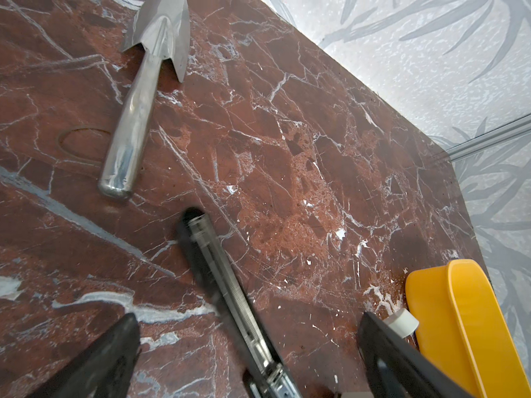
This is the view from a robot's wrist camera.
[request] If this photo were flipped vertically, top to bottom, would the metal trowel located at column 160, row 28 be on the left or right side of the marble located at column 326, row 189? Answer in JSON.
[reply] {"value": "left"}
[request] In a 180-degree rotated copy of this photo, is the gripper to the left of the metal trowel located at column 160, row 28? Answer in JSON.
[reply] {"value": "yes"}
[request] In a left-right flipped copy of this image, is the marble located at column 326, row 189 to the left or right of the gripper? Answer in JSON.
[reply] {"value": "left"}
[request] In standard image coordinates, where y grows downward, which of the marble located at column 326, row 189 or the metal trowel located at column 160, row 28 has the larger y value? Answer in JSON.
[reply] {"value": "the marble"}
